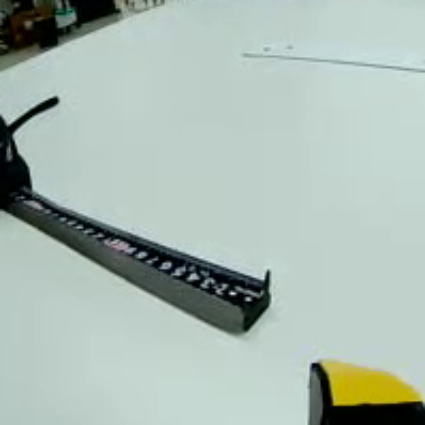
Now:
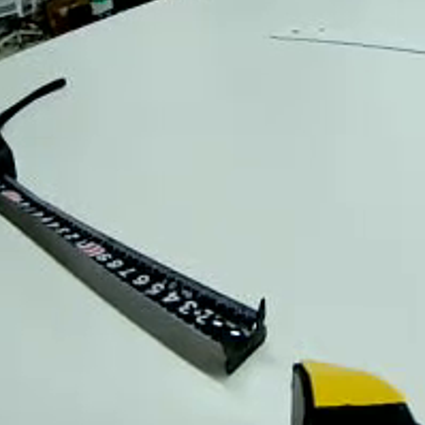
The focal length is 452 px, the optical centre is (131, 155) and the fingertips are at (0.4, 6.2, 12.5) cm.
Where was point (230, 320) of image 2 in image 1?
[243, 289]
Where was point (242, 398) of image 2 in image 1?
[258, 347]
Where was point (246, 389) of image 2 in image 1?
[259, 338]
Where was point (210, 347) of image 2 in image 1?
[229, 311]
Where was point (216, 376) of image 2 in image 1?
[234, 333]
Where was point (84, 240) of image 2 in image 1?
[109, 238]
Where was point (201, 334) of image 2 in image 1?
[222, 301]
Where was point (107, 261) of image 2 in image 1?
[134, 253]
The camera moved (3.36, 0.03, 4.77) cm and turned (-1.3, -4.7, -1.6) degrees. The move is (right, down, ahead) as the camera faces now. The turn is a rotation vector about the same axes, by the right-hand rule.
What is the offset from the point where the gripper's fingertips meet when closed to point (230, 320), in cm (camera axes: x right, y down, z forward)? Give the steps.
In image 1: (243, 289)
Lens distortion: noticeable, but triangulation still works here
With the camera's turn undone = (243, 289) rotated by (1.3, 4.7, 1.6) degrees = (279, 285)
Disparity in x = 279 - 230 = 49 px
Pixels from centre = 279 - 131 = 148 px
Depth = (focal length × move right - pixels from centre × move ahead) / disparity = (452 × 3.36 - 148 × 4.77) / 49 = (1518.72 - 705.96) / 49 = 812.76 / 49 = 16.6 cm
Right of the camera ≈ 3.8 cm
Down from the camera ≈ 6.5 cm
From the fingertips = (right, down, depth) - fingertips = (3.8, 6.5, 16.6) - (0.4, 6.2, 12.5) = (3.4, 0.3, 4.1) cm
If I closed now, would that point be between the fingertips? no
